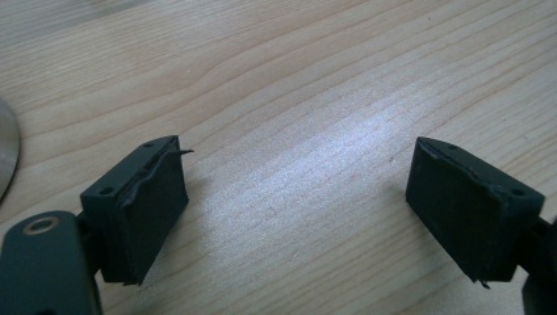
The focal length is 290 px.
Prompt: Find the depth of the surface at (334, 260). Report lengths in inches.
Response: 3.8 inches.

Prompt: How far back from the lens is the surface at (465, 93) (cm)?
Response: 12.5 centimeters.

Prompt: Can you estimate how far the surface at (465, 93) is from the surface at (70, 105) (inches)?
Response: 6.7 inches.

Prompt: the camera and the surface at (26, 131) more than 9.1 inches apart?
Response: No.

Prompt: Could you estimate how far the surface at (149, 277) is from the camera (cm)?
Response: 9.2 centimeters.

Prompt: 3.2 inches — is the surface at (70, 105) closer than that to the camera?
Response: No.

